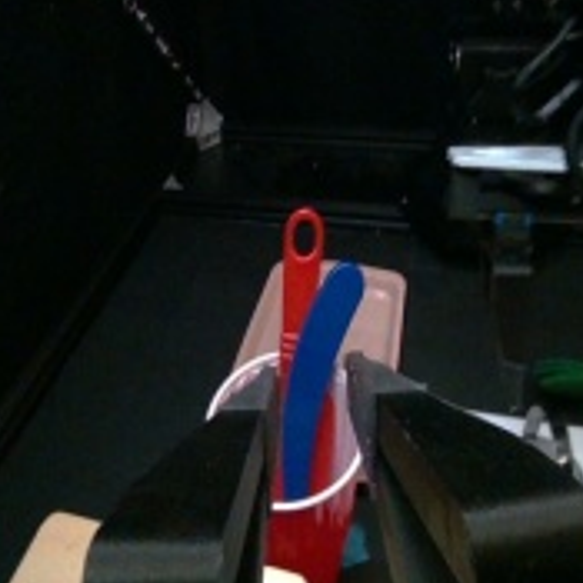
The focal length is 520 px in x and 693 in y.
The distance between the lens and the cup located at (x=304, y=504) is 11 inches.
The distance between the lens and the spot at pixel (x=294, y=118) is 32 inches.
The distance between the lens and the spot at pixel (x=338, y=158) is 30 inches.
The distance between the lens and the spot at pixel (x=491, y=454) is 3 inches.
